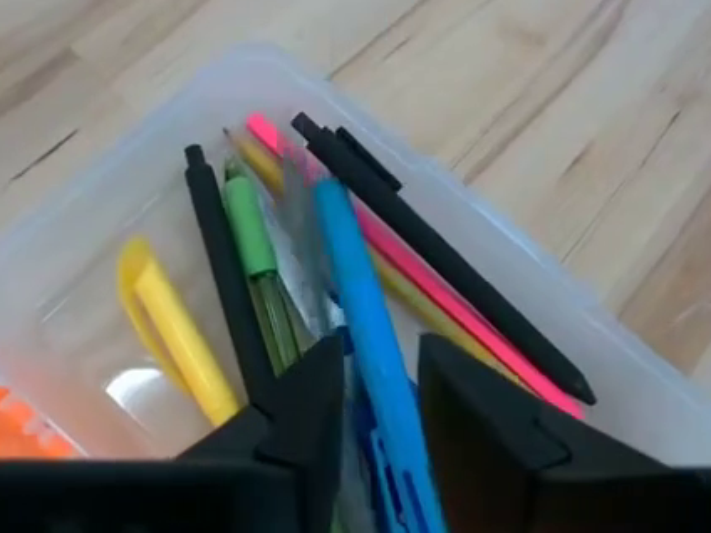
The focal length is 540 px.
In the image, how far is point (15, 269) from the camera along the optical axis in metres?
0.175

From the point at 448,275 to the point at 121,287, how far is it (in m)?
0.109

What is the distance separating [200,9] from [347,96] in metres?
0.072

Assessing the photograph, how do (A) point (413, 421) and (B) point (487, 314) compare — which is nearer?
(A) point (413, 421)

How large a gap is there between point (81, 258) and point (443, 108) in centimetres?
15.2

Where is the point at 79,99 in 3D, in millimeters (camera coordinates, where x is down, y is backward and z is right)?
(-63, -201, -105)

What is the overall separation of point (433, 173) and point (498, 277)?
48 mm

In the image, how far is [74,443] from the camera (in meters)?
0.164

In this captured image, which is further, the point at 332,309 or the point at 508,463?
the point at 332,309

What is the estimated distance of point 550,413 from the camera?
7.2 cm

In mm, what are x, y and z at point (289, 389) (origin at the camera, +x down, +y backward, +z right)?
(18, -79, -10)

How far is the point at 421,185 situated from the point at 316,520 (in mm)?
168

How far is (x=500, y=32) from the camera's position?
244 mm

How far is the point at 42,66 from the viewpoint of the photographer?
0.665 feet

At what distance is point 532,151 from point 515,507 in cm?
19.1

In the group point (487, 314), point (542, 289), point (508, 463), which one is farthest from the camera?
point (542, 289)

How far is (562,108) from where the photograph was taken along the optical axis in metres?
0.238

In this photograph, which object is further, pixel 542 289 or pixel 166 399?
pixel 542 289

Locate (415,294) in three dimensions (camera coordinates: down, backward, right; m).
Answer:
(0.010, -0.194, 0.021)

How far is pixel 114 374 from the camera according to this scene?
17.2 centimetres

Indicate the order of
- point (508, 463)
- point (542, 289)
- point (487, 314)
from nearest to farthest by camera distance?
point (508, 463) → point (487, 314) → point (542, 289)

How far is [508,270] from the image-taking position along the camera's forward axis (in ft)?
0.695

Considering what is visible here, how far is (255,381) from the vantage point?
16.5cm
